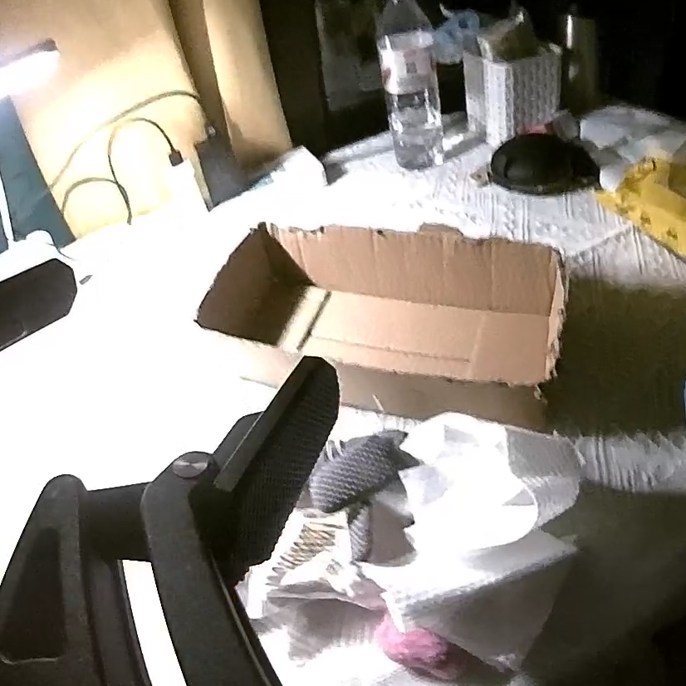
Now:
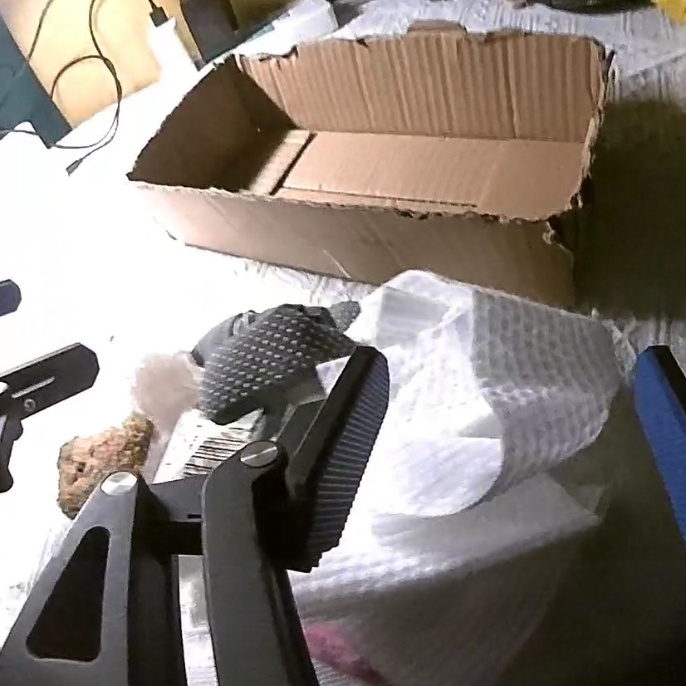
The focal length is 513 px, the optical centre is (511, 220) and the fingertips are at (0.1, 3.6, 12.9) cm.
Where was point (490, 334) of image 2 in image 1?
[516, 451]
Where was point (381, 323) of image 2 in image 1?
[444, 447]
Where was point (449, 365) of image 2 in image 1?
[493, 468]
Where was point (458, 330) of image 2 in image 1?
[498, 450]
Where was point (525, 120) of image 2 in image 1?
[500, 298]
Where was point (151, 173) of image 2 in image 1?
[208, 319]
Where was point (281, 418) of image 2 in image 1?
[371, 507]
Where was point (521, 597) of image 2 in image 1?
[538, 596]
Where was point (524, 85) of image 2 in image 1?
[502, 276]
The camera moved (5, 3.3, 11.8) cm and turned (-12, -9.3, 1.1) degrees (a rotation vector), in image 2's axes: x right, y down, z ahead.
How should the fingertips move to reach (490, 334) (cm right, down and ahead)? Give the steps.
In image 1: (516, 451)
Lens distortion: large, but it mostly cancels out here
With the camera's turn undone = (516, 451) rotated by (12, 9.3, -1.1) degrees = (600, 333)
Shift in x = 600 − 490 = 110 px
Pixels from centre = 600 − 511 = 89 px
Depth = (focal length × move right − pixels from centre × move ahead) ÷ shift = (513 × 5 − 89 × 11.8) ÷ 110 = (2565 − 1050.2) ÷ 110 = 1514.8 ÷ 110 = 13.8 cm
Right of the camera = (x − centre x) × depth ÷ focal length = (490 − 511) × 13.8 ÷ 513 = -0.6 cm
Down from the camera = (y − centre y) × depth ÷ focal length = (334 − 220) × 13.8 ÷ 513 = 3.1 cm
Offset = (right, down, depth) − fingertips = (-0.6, 3.1, 13.8) − (0.1, 3.6, 12.9) = (-0.7, -0.5, 0.9) cm
Is that point where the fingertips would close? maybe
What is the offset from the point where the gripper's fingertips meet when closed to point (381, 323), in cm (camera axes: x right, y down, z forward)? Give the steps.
In image 1: (444, 447)
Lens distortion: large, but it mostly cancels out here
With the camera's turn undone = (444, 447) rotated by (12, 9.3, -1.1) degrees = (533, 327)
Shift in x = 533 − 381 = 152 px
Pixels from centre = 533 − 511 = 22 px
Depth = (focal length × move right − pixels from centre × move ahead) ÷ shift = (513 × 5 − 22 × 11.8) ÷ 152 = (2565 − 259.6) ÷ 152 = 2305.4 ÷ 152 = 15.2 cm
Right of the camera ≈ -4.0 cm
Down from the camera ≈ 3.2 cm
Offset = (right, down, depth) − fingertips = (-4.0, 3.2, 15.2) − (0.1, 3.6, 12.9) = (-4.1, -0.4, 2.3) cm
Is that point where the fingertips would close? no
